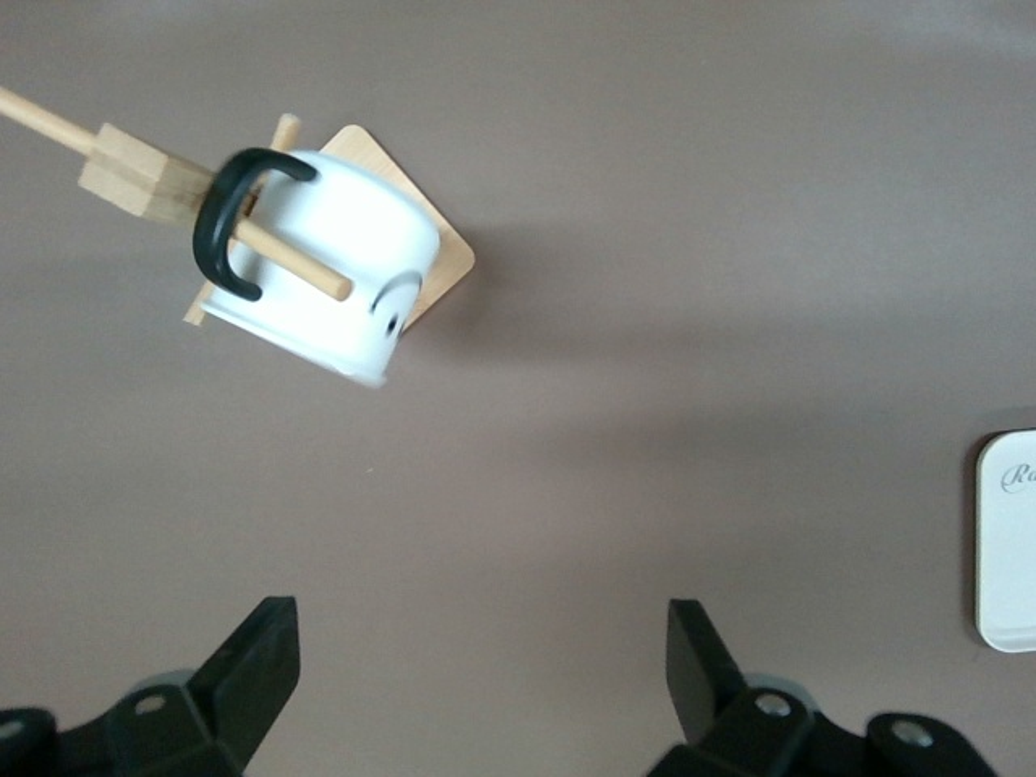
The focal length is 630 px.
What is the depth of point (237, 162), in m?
0.252
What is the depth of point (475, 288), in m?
0.567
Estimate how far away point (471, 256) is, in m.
0.555
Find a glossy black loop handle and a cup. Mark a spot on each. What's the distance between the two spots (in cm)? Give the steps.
Glossy black loop handle: pixel (232, 185), depth ≈ 24.9 cm
Cup: pixel (343, 217), depth ≈ 27.3 cm
Difference across the image ≈ 3.9 cm
Depth difference = 27.3 - 24.9 = 2.4 cm
Total distance = √(difference across the image² + depth difference²) = √(3.9² + 2.4²) = 4.6 cm
